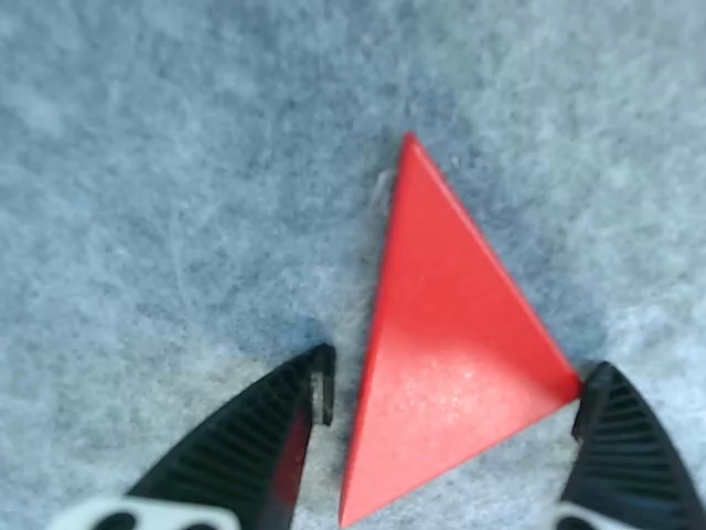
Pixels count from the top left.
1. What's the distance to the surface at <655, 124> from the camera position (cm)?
9.7 centimeters.
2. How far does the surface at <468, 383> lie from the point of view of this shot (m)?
0.109 meters.
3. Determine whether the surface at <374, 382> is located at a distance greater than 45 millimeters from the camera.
Yes.
